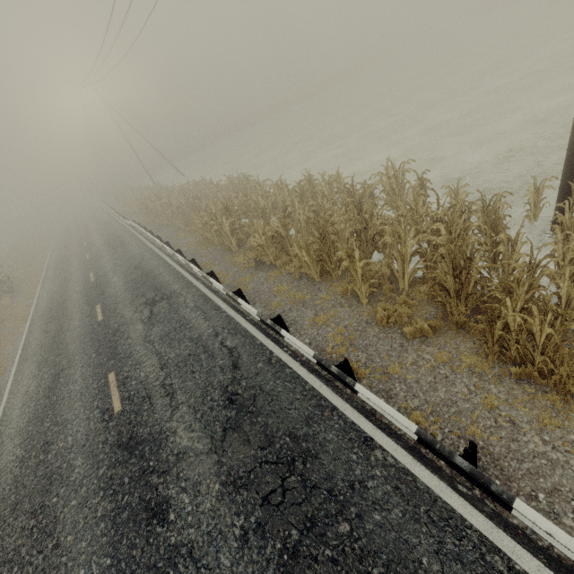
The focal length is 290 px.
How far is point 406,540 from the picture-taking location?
339cm

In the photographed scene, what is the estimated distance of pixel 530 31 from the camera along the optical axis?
26.6 meters

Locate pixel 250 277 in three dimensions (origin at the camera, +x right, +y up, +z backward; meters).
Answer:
(-1.27, 0.33, -10.06)

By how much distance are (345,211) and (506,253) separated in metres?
4.84

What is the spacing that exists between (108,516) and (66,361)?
6.78m

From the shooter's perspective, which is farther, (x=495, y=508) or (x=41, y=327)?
(x=41, y=327)

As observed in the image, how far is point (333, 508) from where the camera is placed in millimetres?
3879

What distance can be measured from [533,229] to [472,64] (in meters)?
28.4

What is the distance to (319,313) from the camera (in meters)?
7.31

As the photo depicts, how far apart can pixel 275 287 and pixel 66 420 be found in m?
6.54

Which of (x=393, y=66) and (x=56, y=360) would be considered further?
(x=393, y=66)

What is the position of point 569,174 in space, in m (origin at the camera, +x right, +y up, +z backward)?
(5.86, 2.33, -5.94)

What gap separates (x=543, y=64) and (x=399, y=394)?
83.5 feet

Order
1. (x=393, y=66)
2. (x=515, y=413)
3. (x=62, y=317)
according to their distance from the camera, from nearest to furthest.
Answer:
(x=515, y=413) → (x=62, y=317) → (x=393, y=66)

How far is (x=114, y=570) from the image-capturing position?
14.0 ft

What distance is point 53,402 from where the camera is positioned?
8.31m

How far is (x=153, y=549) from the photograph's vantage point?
4.28 m

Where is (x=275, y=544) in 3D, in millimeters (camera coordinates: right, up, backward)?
(-148, -3402, -3787)

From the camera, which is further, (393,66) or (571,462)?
(393,66)

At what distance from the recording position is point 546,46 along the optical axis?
2120 centimetres

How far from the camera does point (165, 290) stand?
11438mm

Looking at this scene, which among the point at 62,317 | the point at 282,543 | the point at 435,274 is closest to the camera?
the point at 282,543
